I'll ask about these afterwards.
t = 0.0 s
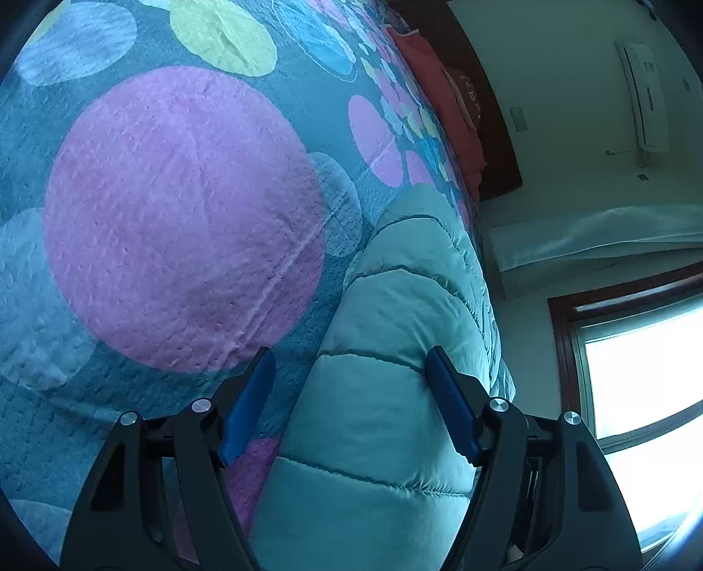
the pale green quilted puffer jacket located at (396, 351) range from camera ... 4 inches
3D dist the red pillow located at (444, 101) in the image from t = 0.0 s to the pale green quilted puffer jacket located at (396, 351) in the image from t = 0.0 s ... 52 inches
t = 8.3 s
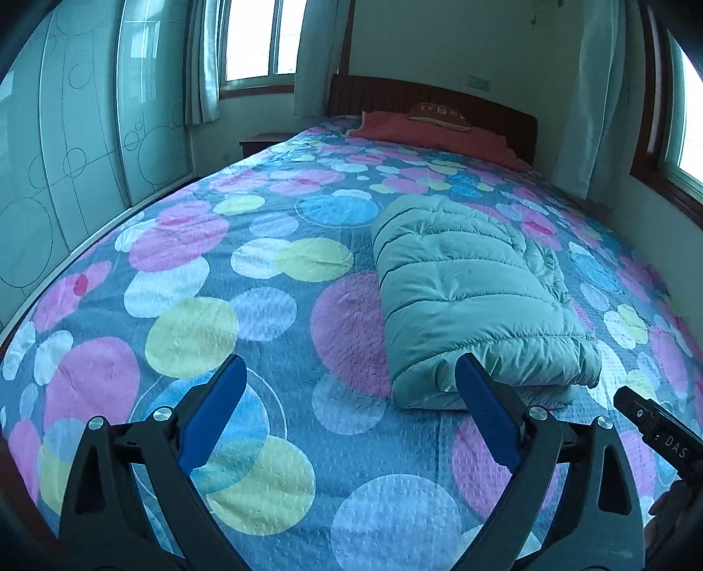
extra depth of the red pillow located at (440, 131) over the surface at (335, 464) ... 42 inches
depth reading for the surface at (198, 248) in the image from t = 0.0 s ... 4 inches
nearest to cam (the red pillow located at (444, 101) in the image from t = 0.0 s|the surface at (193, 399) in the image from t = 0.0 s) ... the surface at (193, 399) in the image from t = 0.0 s
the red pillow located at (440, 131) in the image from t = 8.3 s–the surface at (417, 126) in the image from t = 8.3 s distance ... 5 inches
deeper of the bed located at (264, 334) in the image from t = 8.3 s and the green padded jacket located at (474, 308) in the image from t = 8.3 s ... the bed
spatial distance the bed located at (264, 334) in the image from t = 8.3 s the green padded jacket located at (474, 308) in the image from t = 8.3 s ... 8 inches
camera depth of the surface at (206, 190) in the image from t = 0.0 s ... 4 inches
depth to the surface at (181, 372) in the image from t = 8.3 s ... 8 inches
